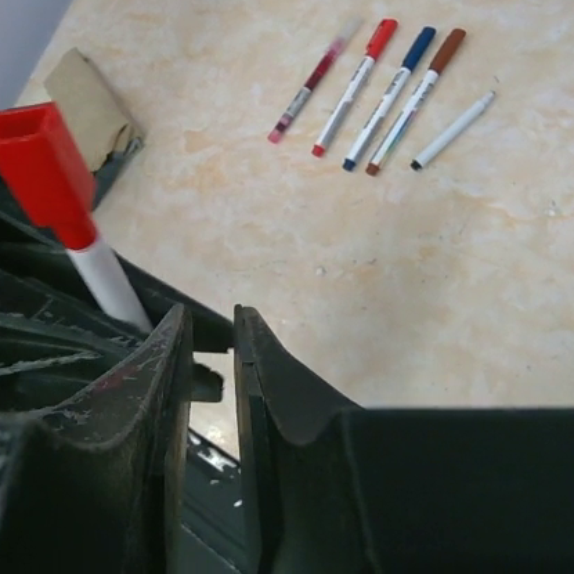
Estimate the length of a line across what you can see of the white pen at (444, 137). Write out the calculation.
Real size ≈ 8.6 cm
Endpoints: (412, 167), (495, 92)
Size in the image = √((495 − 412)² + (167 − 92)²) = 112 px
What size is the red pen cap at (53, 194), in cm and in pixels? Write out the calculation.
Real size ≈ 3.4 cm
Endpoints: (10, 110), (82, 248)
Size in the image = √((82 − 10)² + (248 − 110)²) = 156 px
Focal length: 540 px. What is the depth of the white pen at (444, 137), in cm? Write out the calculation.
Depth = focal length × real size / size in the image = 540 × 8.6 / 112 = 41.5 cm
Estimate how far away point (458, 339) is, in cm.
37.9
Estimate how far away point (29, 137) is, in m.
0.099
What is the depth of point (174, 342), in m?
0.116
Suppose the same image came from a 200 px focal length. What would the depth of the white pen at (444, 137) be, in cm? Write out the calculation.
Depth = focal length × real size / size in the image = 200 × 8.6 / 112 = 15.4 cm
